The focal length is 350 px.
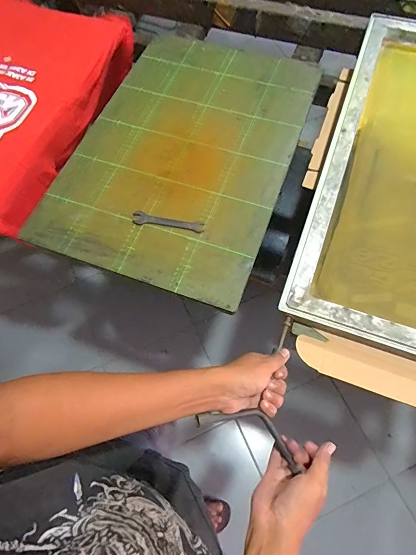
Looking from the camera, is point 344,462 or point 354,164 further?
point 344,462

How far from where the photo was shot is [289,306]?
51.1cm

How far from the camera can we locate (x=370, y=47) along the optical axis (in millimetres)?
683

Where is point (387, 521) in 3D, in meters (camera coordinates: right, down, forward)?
(0.649, 0.878, 1.274)

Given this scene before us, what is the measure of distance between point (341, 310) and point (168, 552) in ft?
1.160

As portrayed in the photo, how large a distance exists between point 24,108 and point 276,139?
520mm

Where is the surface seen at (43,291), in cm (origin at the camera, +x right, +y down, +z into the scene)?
(-78.1, 6.7, 167.3)

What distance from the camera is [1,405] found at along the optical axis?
1.023ft

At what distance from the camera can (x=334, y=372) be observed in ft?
1.631

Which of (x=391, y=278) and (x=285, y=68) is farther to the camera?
(x=285, y=68)

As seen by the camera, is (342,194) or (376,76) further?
(376,76)

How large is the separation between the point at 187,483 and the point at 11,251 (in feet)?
4.773

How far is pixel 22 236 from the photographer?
23.73 inches

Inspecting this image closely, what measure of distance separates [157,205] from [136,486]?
43.0cm

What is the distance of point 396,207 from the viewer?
0.584 meters

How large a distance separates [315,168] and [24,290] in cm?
148.5

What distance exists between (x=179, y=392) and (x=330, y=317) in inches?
9.41

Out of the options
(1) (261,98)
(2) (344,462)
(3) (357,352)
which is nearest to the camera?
(3) (357,352)

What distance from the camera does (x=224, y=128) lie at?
691 mm

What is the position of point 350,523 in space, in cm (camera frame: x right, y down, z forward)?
(53.4, 92.2, 132.3)

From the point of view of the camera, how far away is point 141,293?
1.719m

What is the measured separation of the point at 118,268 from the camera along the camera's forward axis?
1.911ft

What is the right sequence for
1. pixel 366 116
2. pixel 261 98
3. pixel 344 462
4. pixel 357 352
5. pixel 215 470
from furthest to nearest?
pixel 344 462 > pixel 215 470 > pixel 261 98 > pixel 366 116 > pixel 357 352
